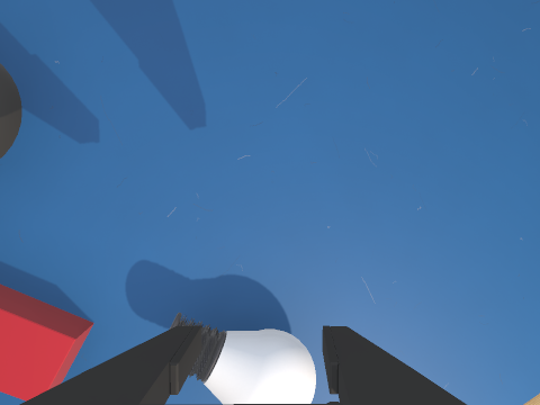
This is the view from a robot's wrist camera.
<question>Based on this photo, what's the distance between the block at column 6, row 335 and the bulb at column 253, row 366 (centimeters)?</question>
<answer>approx 11.0 centimeters</answer>
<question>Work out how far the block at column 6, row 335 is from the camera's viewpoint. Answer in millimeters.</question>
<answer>Roughly 185 millimeters from the viewpoint.</answer>
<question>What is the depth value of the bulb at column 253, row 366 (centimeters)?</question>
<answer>18.2 centimeters or so.</answer>
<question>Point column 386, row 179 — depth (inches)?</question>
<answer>Point column 386, row 179 sits about 9.2 inches away.</answer>
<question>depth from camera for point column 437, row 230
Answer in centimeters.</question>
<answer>Approximately 23.8 centimeters.</answer>
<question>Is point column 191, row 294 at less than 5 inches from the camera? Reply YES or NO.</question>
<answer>NO</answer>
